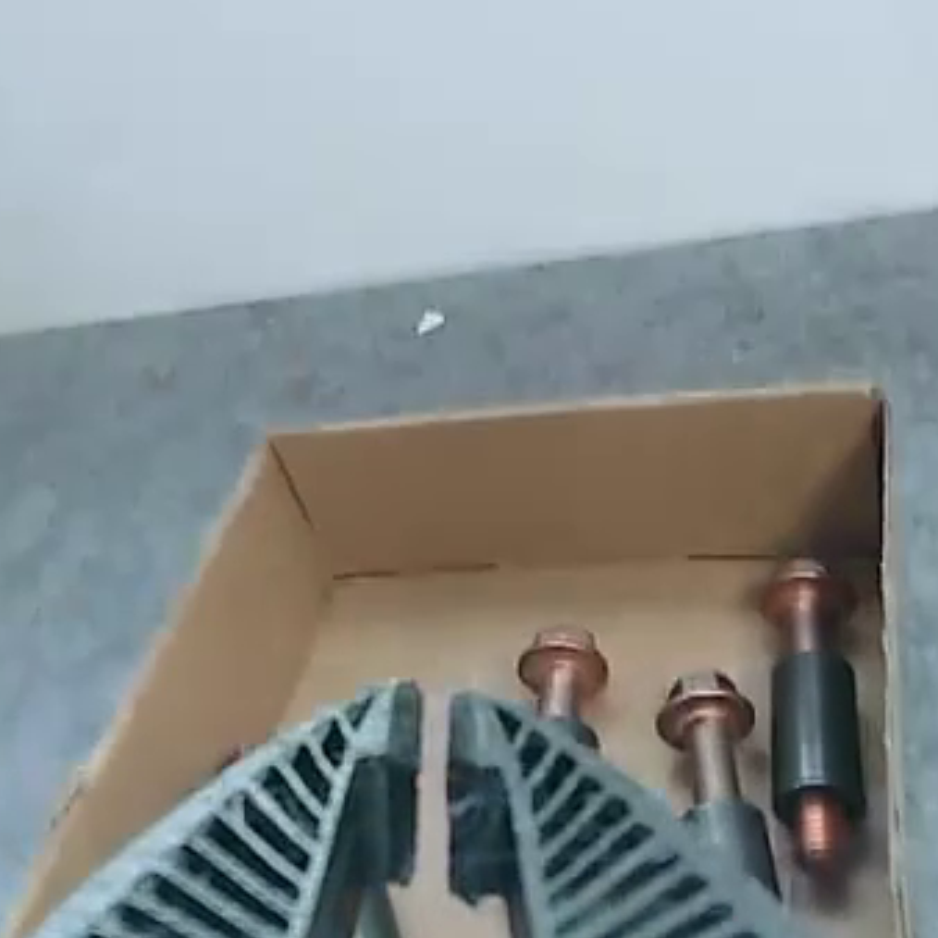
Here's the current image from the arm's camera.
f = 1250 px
[request] Measure the straight-line distance from the cardboard box at (381, 548) to the copper bolt at (564, 670). (Unit: millimetres)
[reply] 75 mm
[request] Give your best guess for how wide the copper bolt at (564, 670) is. (Unit: millimetres)
[reply] 17 mm
[request] what is distance of the copper bolt at (564, 670) to the camera
(Unit: millimetres)
[reply] 289 mm
